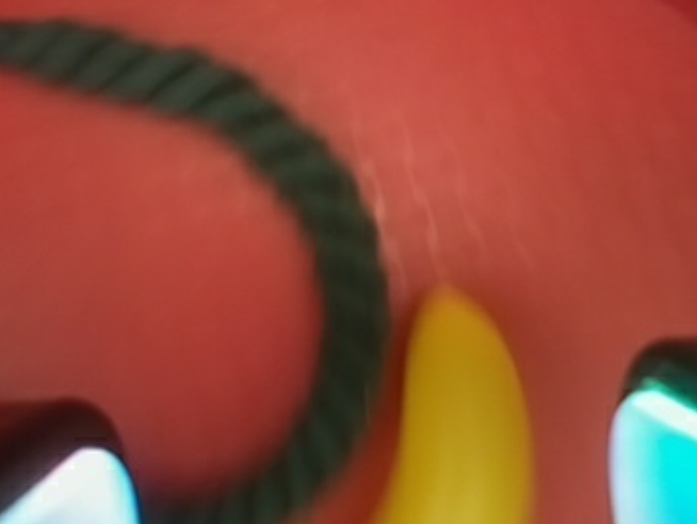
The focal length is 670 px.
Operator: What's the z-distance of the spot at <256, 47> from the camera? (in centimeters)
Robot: Maybe 11.2 cm.
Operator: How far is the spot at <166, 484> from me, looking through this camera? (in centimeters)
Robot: The camera is 11.2 cm from the spot at <166, 484>.
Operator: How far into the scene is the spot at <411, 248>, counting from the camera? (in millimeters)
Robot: Its depth is about 111 mm.
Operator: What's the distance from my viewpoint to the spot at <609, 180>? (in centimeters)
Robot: Close to 11.2 cm.
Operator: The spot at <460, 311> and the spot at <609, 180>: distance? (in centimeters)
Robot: Around 3.6 cm.
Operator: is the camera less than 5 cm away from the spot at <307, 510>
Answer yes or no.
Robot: No.
